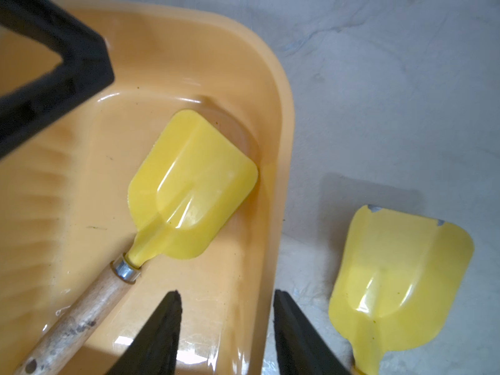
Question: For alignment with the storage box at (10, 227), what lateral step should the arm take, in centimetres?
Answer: left: 13.5 cm

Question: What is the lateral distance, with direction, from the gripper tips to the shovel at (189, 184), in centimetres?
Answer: left: 2.5 cm

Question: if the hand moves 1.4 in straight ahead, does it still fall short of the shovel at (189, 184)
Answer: yes

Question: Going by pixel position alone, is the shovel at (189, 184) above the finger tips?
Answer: yes

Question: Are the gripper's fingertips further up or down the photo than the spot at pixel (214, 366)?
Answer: up

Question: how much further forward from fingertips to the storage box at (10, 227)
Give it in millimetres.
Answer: 43 mm

